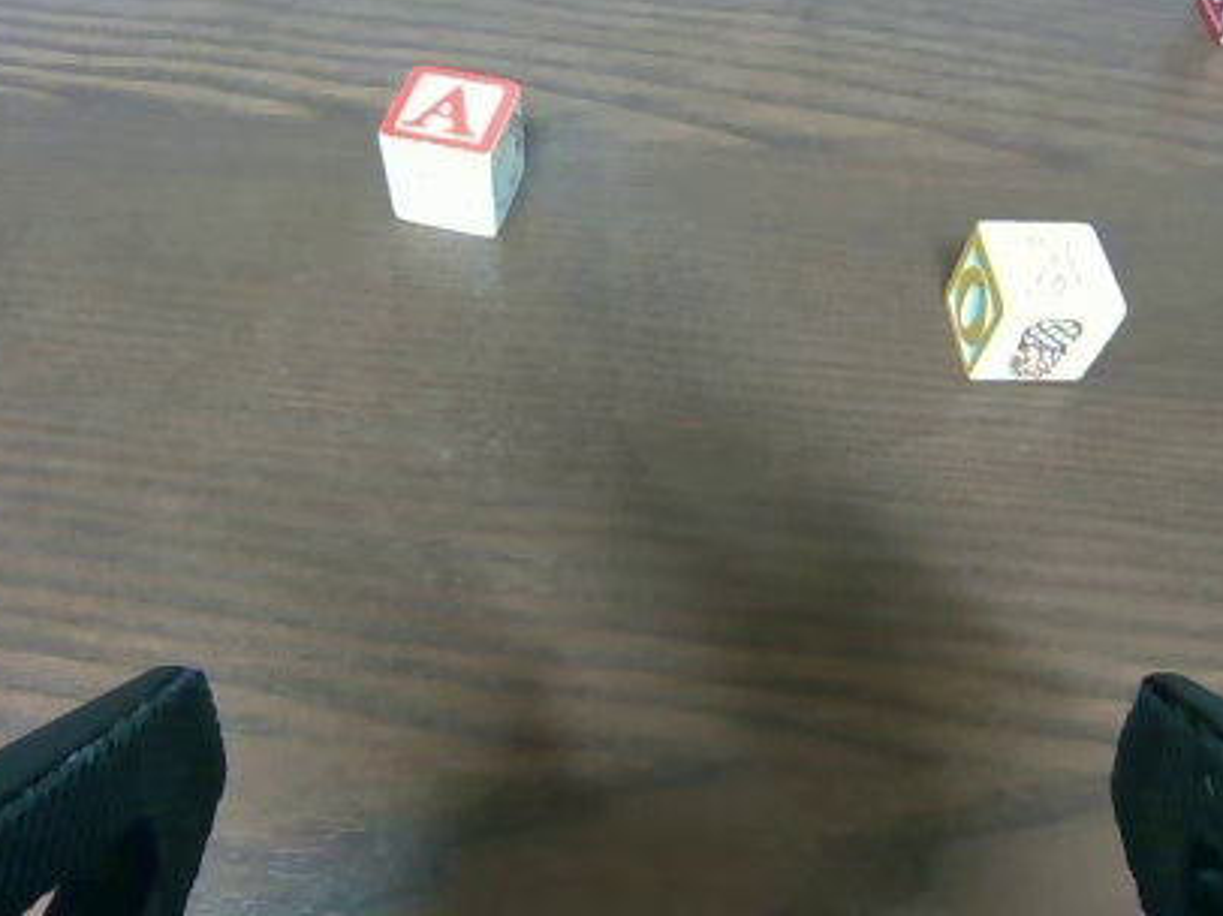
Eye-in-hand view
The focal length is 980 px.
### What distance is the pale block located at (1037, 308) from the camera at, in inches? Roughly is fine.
9 in

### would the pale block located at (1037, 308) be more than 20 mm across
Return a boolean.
True

